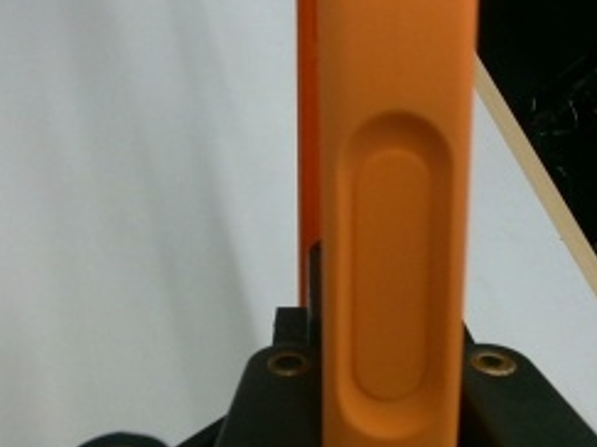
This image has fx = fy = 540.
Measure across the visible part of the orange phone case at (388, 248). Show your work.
Actual span ≈ 1.3 cm
Edges: (323, 248), (463, 248)
Span in pixels = 463 - 323 = 140 px
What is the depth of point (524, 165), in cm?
52.1
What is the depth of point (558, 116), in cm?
189.9
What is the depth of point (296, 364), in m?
0.079
